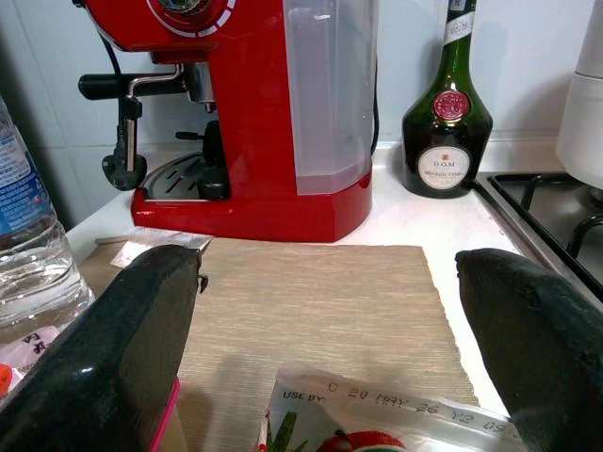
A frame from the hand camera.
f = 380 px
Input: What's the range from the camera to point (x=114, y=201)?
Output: I'd estimate 49.4 centimeters.
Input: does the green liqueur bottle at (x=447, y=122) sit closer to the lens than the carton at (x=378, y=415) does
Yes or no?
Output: no
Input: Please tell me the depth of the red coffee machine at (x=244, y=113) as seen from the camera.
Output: Its depth is about 33.1 centimeters.
